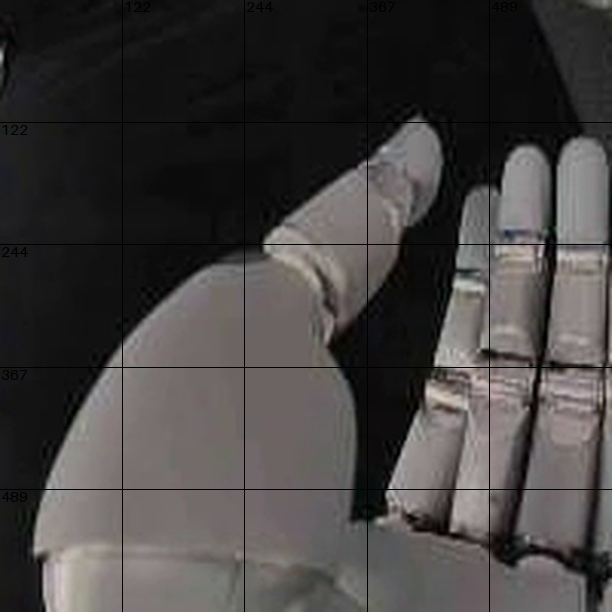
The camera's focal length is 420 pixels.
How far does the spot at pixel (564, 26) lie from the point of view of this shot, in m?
0.365
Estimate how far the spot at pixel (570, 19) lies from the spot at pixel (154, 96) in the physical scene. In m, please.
0.969
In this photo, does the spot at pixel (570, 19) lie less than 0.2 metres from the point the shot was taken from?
nope
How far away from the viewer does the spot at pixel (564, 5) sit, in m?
0.352
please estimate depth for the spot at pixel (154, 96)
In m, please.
1.011
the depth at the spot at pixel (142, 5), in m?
1.221
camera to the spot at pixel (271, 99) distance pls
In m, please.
0.883
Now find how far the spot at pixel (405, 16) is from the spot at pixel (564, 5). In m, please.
0.591
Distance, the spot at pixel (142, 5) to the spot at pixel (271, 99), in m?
0.737
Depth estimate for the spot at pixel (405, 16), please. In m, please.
0.870
